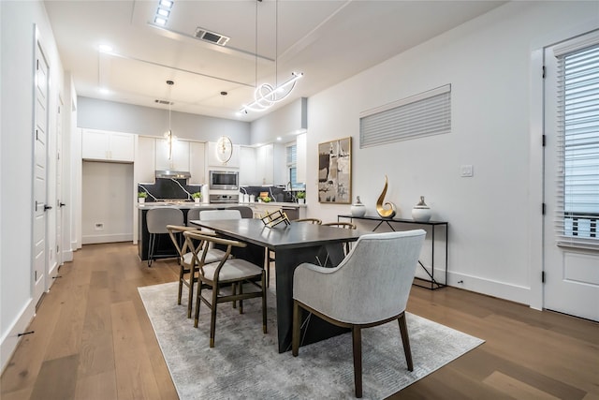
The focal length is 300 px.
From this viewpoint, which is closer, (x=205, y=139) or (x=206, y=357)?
(x=206, y=357)

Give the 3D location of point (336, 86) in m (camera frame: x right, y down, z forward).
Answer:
(0.62, -1.90, 5.09)

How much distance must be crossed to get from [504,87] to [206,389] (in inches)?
139

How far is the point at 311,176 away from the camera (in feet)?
18.7

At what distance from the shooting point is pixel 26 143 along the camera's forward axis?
7.43 feet

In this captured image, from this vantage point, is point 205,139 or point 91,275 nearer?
point 91,275

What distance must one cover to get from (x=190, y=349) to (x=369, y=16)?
3407 millimetres

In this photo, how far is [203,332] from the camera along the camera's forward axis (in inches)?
87.5

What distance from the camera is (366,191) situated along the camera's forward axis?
14.8ft

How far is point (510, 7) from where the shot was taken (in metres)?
2.92

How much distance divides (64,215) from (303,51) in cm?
421

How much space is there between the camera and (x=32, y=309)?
7.97ft

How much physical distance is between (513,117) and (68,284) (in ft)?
16.4

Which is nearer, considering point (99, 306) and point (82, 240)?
point (99, 306)

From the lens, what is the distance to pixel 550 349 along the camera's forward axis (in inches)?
78.7

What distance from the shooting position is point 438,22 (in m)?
3.28

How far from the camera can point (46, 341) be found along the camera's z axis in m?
2.08

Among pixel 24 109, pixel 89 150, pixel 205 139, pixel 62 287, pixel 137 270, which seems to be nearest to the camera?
pixel 24 109

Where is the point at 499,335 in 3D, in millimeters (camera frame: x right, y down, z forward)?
(1449, 984, 2203)

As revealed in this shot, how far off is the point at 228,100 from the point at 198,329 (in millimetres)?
4883

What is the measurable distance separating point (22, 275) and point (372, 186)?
384 cm

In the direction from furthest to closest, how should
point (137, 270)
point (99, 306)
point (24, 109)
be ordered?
point (137, 270)
point (99, 306)
point (24, 109)

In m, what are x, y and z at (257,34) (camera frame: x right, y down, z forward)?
(-0.48, -1.92, 3.52)
